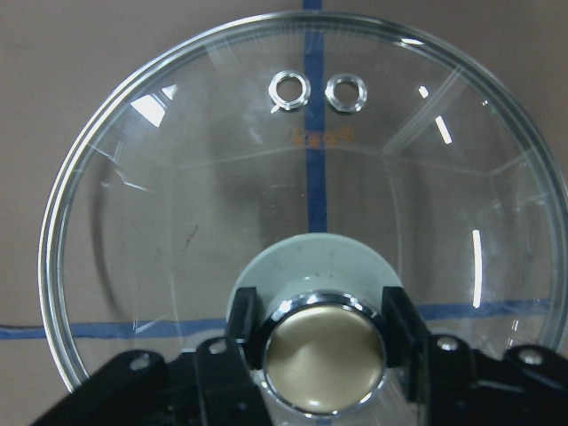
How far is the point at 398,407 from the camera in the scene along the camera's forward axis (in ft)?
0.800

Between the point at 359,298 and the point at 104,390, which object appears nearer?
the point at 104,390

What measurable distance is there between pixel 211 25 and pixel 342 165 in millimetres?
112

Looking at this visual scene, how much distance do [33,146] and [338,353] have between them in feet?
0.722

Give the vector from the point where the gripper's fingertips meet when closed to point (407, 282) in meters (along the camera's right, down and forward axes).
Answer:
(0.063, 0.007, 0.105)

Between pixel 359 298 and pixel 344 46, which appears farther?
pixel 344 46

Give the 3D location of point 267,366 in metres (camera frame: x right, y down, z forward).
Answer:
(-0.008, 0.049, 0.131)

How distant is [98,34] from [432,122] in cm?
19.6

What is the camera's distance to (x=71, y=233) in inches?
10.06

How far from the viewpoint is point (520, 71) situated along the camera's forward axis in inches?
9.84

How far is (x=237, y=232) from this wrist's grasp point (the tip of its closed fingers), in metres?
0.112

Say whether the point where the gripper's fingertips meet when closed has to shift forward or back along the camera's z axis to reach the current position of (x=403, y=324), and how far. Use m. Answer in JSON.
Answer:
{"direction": "back", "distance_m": 0.036}

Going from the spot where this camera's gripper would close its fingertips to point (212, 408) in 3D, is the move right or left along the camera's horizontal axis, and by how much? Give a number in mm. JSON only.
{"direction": "left", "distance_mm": 27}

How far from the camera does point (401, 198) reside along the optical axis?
0.256 meters

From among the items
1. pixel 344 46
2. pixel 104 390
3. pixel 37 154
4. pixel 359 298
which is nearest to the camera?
pixel 104 390

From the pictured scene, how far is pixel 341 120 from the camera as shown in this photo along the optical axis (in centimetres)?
24.1

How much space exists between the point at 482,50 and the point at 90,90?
233 mm

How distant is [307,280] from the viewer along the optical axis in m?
0.144

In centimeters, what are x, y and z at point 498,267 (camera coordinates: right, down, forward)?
(12.1, 3.3, 24.3)

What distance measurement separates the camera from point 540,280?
227mm

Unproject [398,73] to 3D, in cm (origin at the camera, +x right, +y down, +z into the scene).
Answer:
(5.9, -7.6, 22.8)

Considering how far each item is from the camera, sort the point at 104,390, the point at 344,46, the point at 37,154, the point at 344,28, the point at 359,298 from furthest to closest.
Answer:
the point at 37,154
the point at 344,46
the point at 344,28
the point at 359,298
the point at 104,390

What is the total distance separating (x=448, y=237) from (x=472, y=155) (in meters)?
0.053

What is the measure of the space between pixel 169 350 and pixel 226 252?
0.075 m

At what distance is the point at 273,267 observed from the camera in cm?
15.2

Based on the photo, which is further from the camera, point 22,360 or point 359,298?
point 22,360

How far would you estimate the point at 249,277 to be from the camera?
0.154m
